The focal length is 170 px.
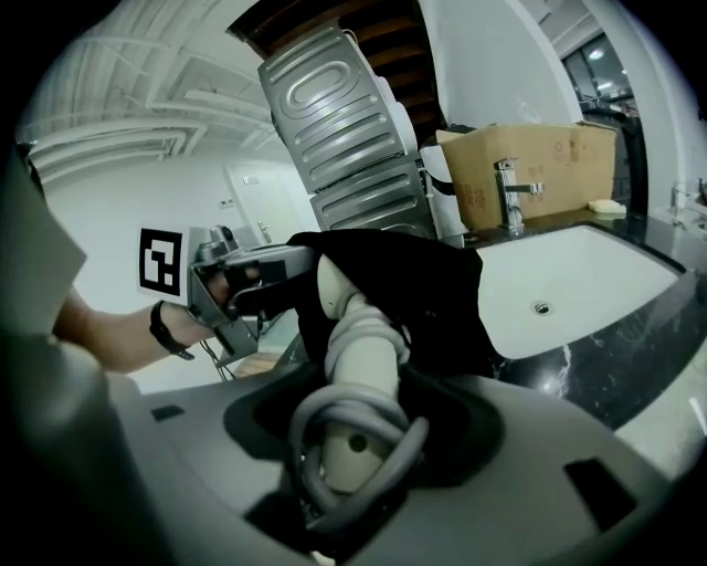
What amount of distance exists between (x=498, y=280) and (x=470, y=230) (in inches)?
25.55

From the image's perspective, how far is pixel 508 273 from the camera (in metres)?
0.253

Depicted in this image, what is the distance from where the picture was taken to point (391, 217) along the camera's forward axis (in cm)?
69.9

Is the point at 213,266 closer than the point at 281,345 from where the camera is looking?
Yes

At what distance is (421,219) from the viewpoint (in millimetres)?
675

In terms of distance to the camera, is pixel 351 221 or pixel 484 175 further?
pixel 351 221

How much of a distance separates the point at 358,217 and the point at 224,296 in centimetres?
68.5

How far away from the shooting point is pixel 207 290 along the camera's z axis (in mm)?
109

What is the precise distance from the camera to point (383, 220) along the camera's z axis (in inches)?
28.07

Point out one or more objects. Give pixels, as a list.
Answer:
- stiff hair dryer [356,333]

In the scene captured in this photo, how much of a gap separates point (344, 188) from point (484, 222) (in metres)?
0.593

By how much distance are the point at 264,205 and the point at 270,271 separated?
8.720ft

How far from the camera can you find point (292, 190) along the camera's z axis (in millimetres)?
2760

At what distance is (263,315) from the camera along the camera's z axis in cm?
16.6

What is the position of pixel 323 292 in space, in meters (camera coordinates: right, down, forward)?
(-0.033, 0.010, 0.143)

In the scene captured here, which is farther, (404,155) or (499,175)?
(404,155)

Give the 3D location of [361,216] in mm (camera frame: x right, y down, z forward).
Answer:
(6, -295, 725)

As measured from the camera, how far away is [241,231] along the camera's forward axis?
5.234ft
